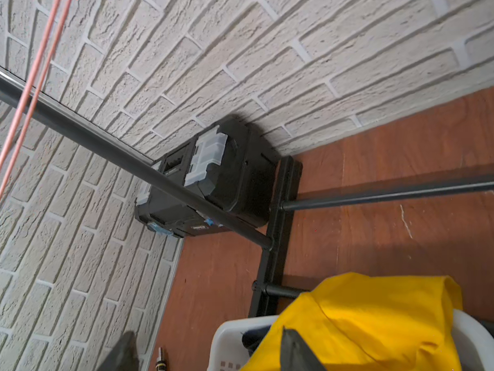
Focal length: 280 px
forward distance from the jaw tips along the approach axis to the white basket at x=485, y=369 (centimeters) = 7.3
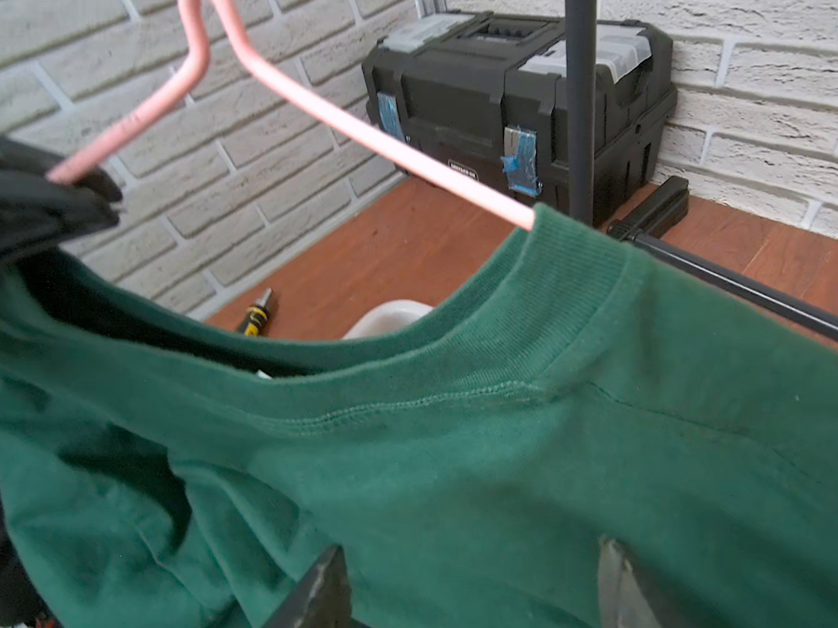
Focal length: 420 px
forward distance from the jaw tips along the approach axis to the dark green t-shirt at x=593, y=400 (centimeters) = 3.9
